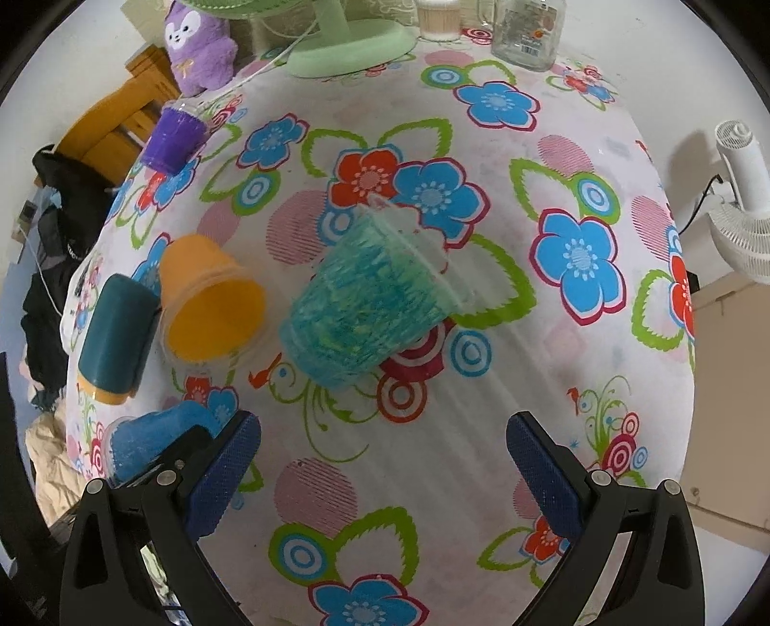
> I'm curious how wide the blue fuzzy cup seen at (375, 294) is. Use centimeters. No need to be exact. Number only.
5
